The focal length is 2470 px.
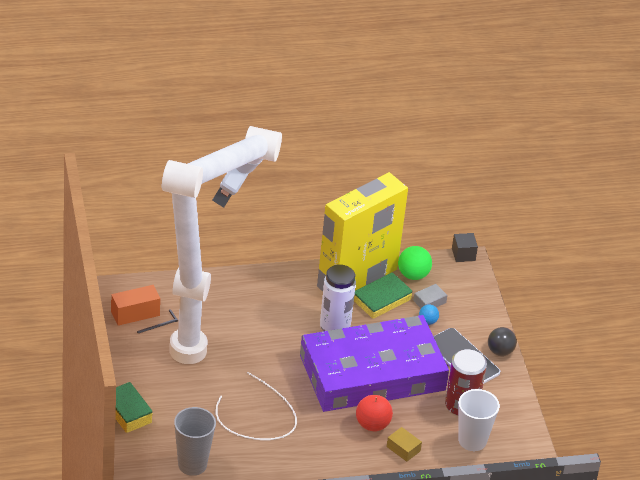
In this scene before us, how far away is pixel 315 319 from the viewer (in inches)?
190.72

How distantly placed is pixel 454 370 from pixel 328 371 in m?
0.24

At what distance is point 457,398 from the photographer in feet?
15.26

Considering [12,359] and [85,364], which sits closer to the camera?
[85,364]

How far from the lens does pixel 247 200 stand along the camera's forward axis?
6.22 metres

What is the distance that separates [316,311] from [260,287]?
126 millimetres

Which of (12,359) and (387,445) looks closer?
(387,445)

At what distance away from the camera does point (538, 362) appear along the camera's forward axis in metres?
5.88

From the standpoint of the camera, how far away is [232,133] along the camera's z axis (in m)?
6.40

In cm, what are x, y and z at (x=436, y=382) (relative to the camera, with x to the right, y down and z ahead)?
(22.2, 27.1, 470.5)

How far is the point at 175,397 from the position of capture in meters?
4.66

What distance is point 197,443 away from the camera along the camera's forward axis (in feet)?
14.60

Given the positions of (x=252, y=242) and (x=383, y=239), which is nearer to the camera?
(x=383, y=239)

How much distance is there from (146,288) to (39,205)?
1403mm

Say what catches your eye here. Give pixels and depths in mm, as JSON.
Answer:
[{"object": "ball", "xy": [502, 341], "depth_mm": 4770}, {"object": "block", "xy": [135, 305], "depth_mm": 4772}]

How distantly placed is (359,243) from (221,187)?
0.987 feet

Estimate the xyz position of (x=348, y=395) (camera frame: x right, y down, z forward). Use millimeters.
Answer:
(54, 293, 4653)

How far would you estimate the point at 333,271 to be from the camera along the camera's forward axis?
4.74 metres
